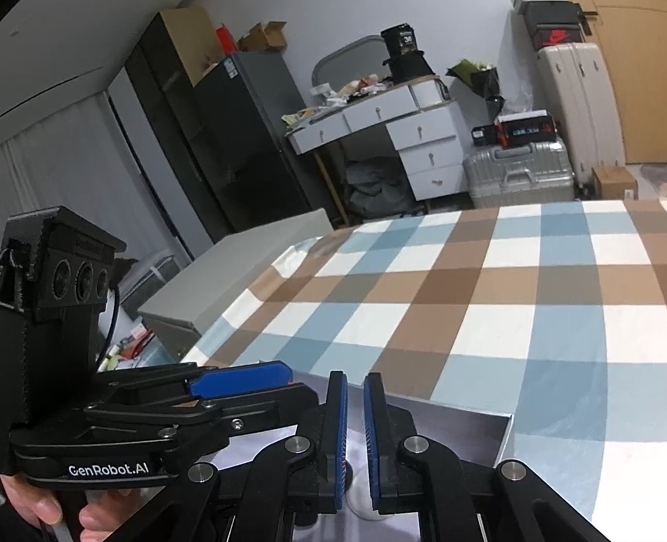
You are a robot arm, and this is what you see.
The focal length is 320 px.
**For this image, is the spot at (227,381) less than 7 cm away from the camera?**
no

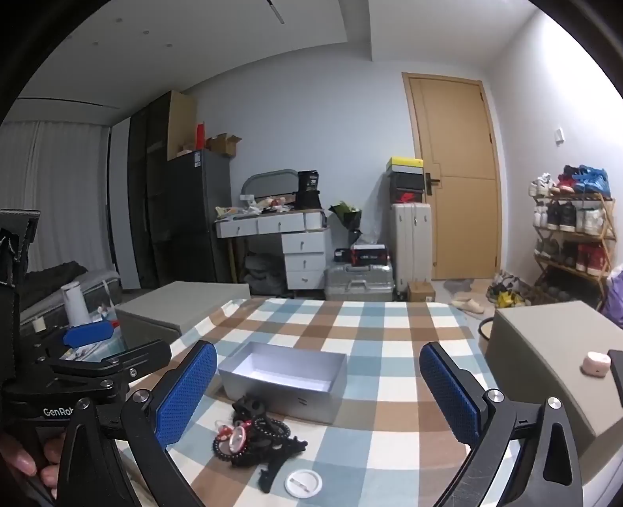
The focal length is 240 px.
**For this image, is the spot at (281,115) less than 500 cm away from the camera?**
yes

